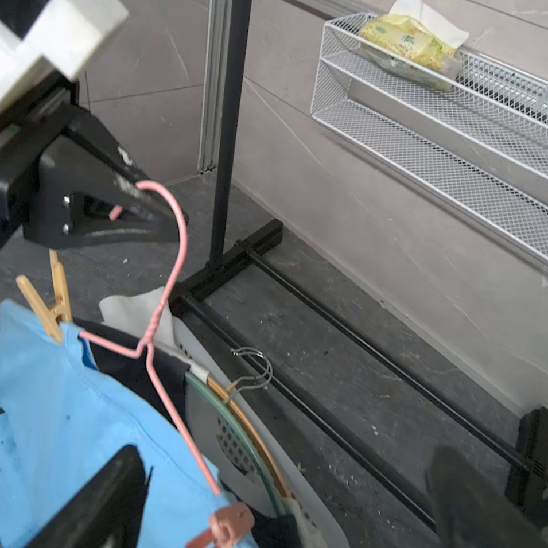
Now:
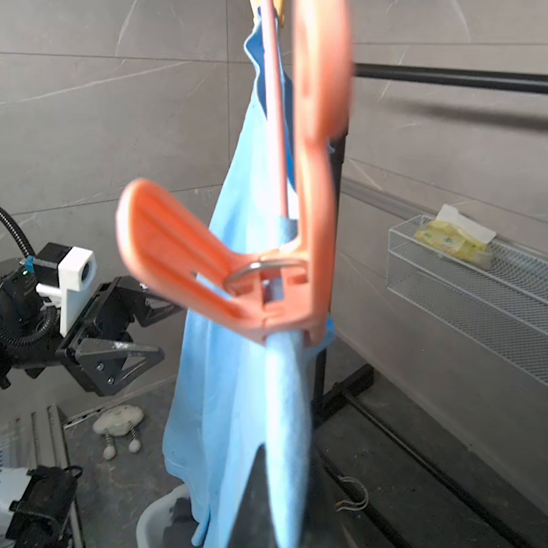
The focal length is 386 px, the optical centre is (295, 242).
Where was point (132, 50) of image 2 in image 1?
out of view
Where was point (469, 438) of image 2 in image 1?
[383, 295]
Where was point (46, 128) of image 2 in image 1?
out of view
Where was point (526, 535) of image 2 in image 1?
[436, 384]
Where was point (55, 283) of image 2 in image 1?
moved
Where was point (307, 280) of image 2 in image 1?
moved
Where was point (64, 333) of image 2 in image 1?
moved
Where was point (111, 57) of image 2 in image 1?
out of view
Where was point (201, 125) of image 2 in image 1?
out of view
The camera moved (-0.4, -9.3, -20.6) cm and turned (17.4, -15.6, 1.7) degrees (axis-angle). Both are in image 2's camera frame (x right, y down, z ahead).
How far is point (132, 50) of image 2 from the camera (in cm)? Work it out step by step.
Match in image 1: out of view, so can't triangulate
Depth by eye ~ 71.6 cm
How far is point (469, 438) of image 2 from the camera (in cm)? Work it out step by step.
Match in image 1: (383, 295)
Lens distortion: small, but non-square pixels can throw off triangulation
Depth by eye ~ 84.0 cm
